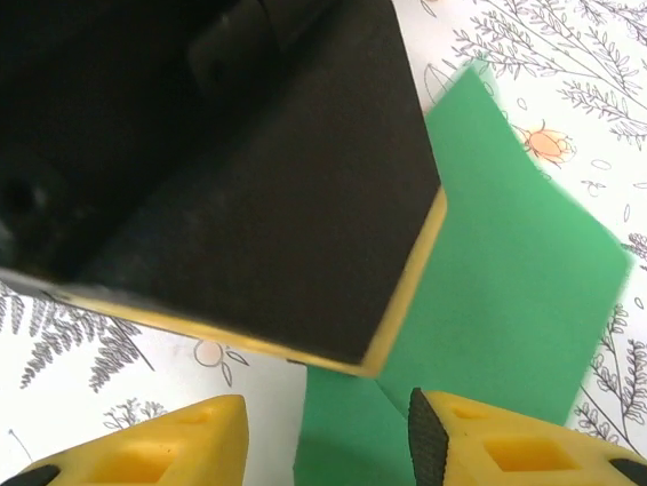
Query: Can you tell how far pixel x=126, y=454 is from the camera?
Result: Close to 69 millimeters.
Query: Would pixel x=567, y=173 be more than 80 millimeters from the camera in this shot? True or false?
Result: true
Query: From the camera, how far is pixel x=478, y=110?
Result: 181 millimeters, roughly.
Query: distance pixel x=567, y=173 and pixel x=126, y=454
Result: About 174 millimeters apart.
Query: Now determine: pixel x=552, y=68 or pixel x=445, y=279, which is farther from the camera?
Result: Pixel x=552, y=68, I'd say.
